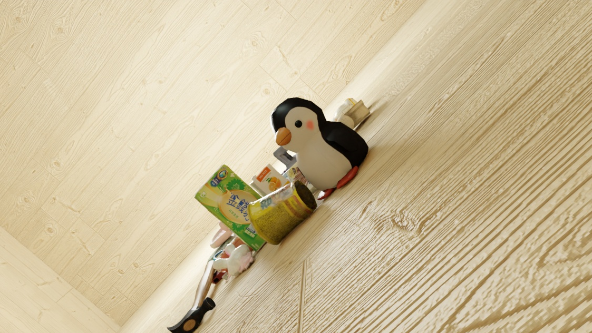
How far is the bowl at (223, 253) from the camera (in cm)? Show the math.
Endpoints: (232, 234), (215, 277)
Physical size ≈ 13.9 cm
Size in the image = √((232 − 215)² + (277 − 234)²) = 46 px
Focal length ≈ 480 px
Depth = focal length × physical size ÷ size in the image = 480 × 13.9 ÷ 46 = 145.0 cm
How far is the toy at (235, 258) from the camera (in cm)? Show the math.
Endpoints: (215, 269), (250, 248)
Physical size ≈ 9.0 cm
Size in the image = √((250 − 215)² + (269 − 248)²) = 41 px
Depth = focal length × physical size ÷ size in the image = 480 × 9.0 ÷ 41 = 105.4 cm
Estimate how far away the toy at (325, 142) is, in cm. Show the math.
Endpoints: (286, 98), (349, 181)
Physical size ≈ 19.5 cm
Size in the image = √((349 − 286)² + (181 − 98)²) = 104 px
Depth = focal length × physical size ÷ size in the image = 480 × 19.5 ÷ 104 = 90.0 cm
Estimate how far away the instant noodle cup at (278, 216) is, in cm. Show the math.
Endpoints: (256, 232), (307, 186)
Physical size ≈ 13.0 cm
Size in the image = √((307 − 256)² + (232 − 186)²) = 69 px
Depth = focal length × physical size ÷ size in the image = 480 × 13.0 ÷ 69 = 90.4 cm
